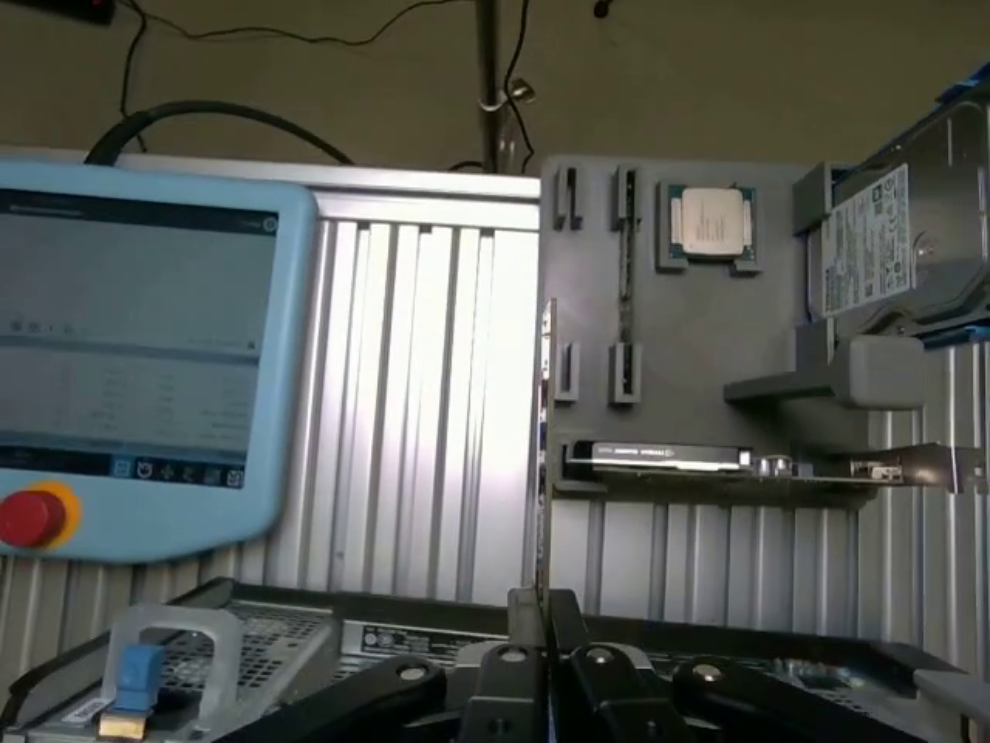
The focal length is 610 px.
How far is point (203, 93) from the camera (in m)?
1.306
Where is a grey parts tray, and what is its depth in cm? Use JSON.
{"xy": [682, 356], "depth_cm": 37.7}
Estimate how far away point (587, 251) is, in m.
0.382
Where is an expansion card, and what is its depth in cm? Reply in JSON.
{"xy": [727, 462], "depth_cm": 29.5}
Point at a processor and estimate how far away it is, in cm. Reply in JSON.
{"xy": [709, 222], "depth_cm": 37.1}
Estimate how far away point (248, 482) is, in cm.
34.0
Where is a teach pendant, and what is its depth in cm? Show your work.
Pixel: (139, 373)
Edge pixels: (137, 561), (159, 174)
Size in the image = sqrt((159 - 137)**2 + (561 - 174)**2) = 388 px
Physical size ~ 22.4 cm
Depth = focal length * physical size / size in the image = 610 * 22.4 / 388 = 35.2 cm
